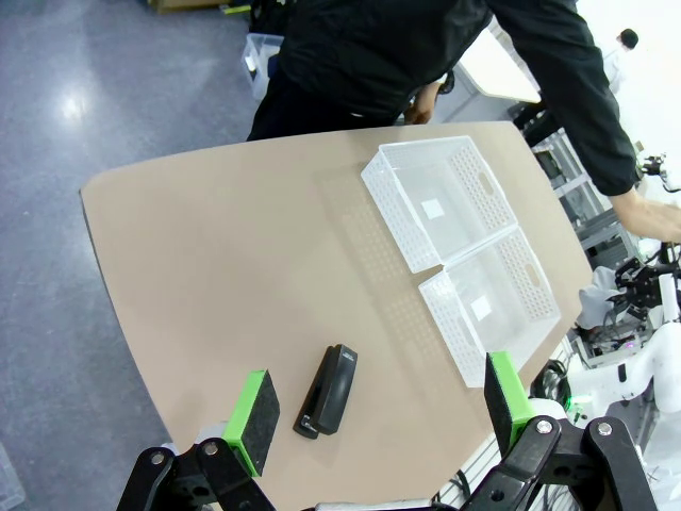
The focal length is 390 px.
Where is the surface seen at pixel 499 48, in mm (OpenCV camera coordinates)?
(700, -940, 1427)

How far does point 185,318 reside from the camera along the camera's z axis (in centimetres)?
41.7

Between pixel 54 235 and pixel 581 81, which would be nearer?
pixel 581 81

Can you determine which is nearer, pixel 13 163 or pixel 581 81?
pixel 581 81

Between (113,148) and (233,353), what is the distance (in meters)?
1.31

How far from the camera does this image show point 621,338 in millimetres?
2286

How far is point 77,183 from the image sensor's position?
1.20m

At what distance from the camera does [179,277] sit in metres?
0.43

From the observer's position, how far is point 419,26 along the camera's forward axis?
548mm

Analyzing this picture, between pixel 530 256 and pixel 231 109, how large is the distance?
4.896 feet

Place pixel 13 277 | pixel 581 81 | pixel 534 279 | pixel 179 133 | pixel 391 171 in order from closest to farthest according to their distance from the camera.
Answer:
pixel 581 81, pixel 391 171, pixel 534 279, pixel 13 277, pixel 179 133

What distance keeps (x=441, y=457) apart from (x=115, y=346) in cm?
106.2

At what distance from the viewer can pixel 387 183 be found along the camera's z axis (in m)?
0.60

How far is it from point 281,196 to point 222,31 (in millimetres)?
1861

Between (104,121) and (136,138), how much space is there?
171 millimetres

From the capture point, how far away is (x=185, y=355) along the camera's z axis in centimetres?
40.2

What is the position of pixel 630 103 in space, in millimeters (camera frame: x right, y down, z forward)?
(2526, -1374, 2490)

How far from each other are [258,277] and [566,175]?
3702 millimetres

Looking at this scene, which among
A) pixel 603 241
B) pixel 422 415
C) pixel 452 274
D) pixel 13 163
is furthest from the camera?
pixel 603 241

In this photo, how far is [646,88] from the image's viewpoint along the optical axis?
2.32m

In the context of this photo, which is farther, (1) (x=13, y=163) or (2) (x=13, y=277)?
(1) (x=13, y=163)

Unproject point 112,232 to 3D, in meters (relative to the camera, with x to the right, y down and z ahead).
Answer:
(-0.271, -0.034, 0.402)

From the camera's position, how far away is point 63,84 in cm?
126.4
